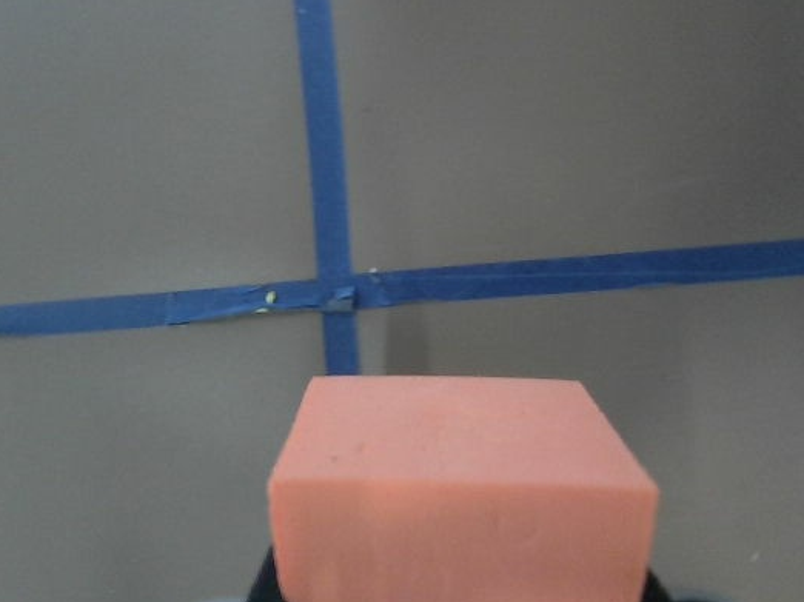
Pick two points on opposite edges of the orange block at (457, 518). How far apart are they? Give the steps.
Actual span ~ 6.1 cm
Opposite edges: (271, 518), (653, 518)
Span in pixels = 653 - 271 = 382 px
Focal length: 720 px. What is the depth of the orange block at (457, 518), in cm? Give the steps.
Distance = focal length * actual span / span in pixels = 720 * 6.1 / 382 = 11.5 cm
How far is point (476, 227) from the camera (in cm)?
19.9
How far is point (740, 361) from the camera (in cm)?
19.7
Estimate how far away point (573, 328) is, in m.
0.199
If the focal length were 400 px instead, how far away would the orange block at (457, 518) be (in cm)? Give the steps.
Distance = focal length * actual span / span in pixels = 400 * 6.1 / 382 = 6.4 cm
